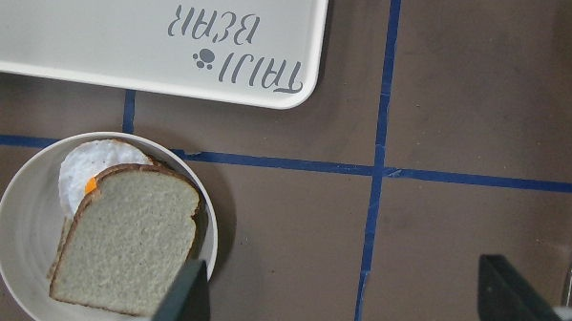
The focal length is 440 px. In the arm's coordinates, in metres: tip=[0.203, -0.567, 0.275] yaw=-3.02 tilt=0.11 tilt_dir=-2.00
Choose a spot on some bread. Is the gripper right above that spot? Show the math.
Bread: at (130, 240)
Going straight down, the gripper lands at: (305, 165)
Offset right in the image ≈ -0.164 m
Offset up in the image ≈ -0.062 m
Image right, in the arm's axes = (cos(yaw), sin(yaw)) = (cos(-3.02), sin(-3.02)) = (-0.993, -0.121)
Image up, in the arm's axes = (-sin(yaw), cos(yaw)) = (0.121, -0.993)
Move = offset right × image right + offset up × image up = -0.164 × (-0.993, -0.121) + (-0.062) × (0.121, -0.993) = (0.155, 0.081) m
Goal = tip + move = (0.203, -0.567) + (0.155, 0.081) = (0.358, -0.486) m
Distance to move = √(0.155² + 0.081²) = 0.175 m
Lined up (within 0.02 m)? 0.175 ≥ 0.02, so no
